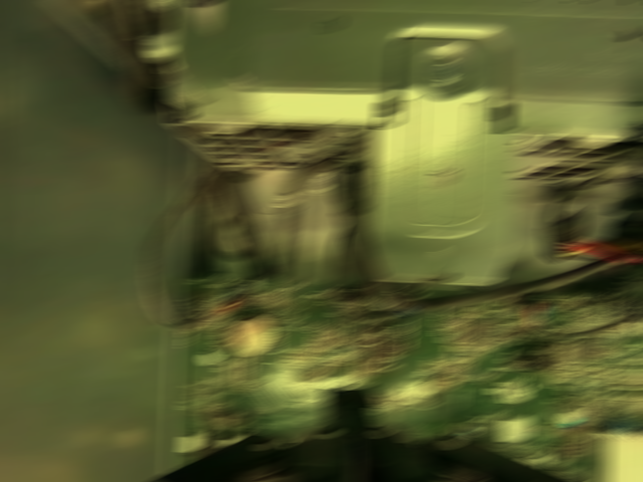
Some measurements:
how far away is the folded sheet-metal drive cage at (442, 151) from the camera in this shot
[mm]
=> 135
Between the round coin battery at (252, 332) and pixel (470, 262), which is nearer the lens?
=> pixel (470, 262)
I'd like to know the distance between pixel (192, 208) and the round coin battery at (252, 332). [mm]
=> 80
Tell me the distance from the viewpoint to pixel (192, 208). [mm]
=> 229
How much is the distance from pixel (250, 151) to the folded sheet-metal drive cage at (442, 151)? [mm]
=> 91
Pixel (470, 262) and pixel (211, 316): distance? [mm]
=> 131
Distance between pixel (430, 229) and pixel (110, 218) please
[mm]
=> 118
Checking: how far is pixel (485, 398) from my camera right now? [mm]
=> 215
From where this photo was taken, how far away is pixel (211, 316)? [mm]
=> 203
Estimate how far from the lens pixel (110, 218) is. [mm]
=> 150
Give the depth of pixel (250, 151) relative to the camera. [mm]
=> 186
